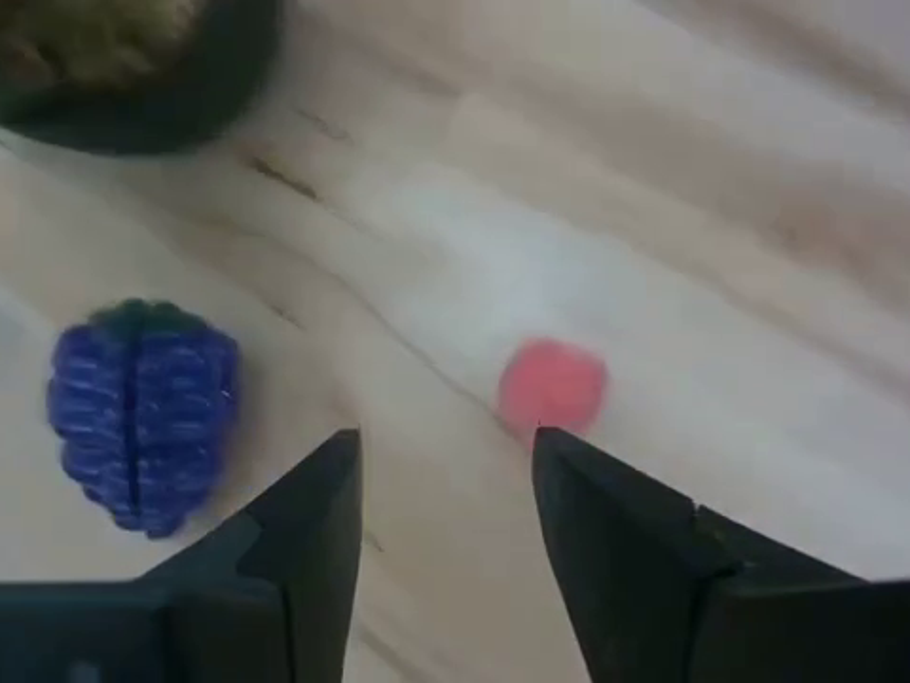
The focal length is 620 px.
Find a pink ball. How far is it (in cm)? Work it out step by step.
Position in the image: (554, 378)
Edge pixels: (501, 379), (598, 411)
Size in pixels = sqrt((598 - 501)^2 + (411 - 379)^2) = 102 px
Actual size: about 2.7 cm
Distance from the camera = focal length * actual size / size in pixels = 620 * 2.7 / 102 = 16.4 cm
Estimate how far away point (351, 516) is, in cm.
8.8
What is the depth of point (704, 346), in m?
0.16
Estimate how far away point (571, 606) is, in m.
0.09
